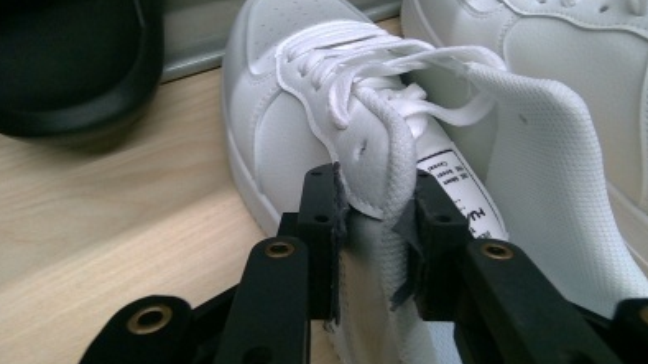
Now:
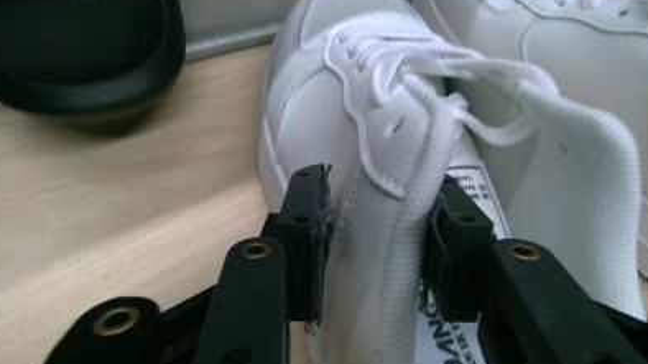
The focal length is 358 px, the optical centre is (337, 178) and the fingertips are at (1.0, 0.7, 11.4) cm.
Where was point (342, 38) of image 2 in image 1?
[290, 56]
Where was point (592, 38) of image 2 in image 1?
[572, 37]
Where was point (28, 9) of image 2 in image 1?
[23, 42]
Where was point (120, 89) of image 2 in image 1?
[93, 111]
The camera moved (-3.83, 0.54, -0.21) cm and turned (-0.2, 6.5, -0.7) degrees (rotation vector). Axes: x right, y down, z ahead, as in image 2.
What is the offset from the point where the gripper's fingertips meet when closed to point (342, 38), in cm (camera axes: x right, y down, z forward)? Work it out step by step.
In image 1: (290, 56)
Lens distortion: small
Without the rotation = (290, 56) rotated by (0.2, -6.5, 0.7) degrees = (249, 51)
Shift in x = 249 − 342 = -93 px
Pixels from centre = 249 − 337 = -88 px
Depth = (focal length × move right − pixels from centre × move ahead) / shift = (358 × (-3.83) − (-88) × (-0.21)) / (-93) = (-1371.14 − 18.48) / (-93) = -1389.62 / (-93) = 14.9 cm
Right of the camera = (x − centre x) × depth / focal length = (342 − 337) × 14.9 / 358 = 0.2 cm
Down from the camera = (y − centre y) × depth / focal length = (38 − 178) × 14.9 / 358 = -5.8 cm
Offset = (right, down, depth) − fingertips = (0.2, -5.8, 14.9) − (1.0, 0.7, 11.4) = (-0.8, -6.5, 3.5) cm
Between the fingers? no
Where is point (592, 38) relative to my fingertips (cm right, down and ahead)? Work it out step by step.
In image 1: (572, 37)
Lens distortion: small
Without the rotation = (572, 37) rotated by (0.2, -6.5, 0.7) degrees = (520, 47)
Shift in x = 520 − 592 = -72 px
Pixels from centre = 520 − 337 = 183 px
Depth = (focal length × move right − pixels from centre × move ahead) / shift = (358 × (-3.83) − 183 × (-0.21)) / (-72) = (-1371.14 − (-38.43)) / (-72) = -1332.71 / (-72) = 18.5 cm
Right of the camera ≈ 13.4 cm
Down from the camera ≈ -7.3 cm
Offset = (right, down, depth) − fingertips = (13.4, -7.3, 18.5) − (1.0, 0.7, 11.4) = (12.4, -8.0, 7.1) cm
Between the fingers? no
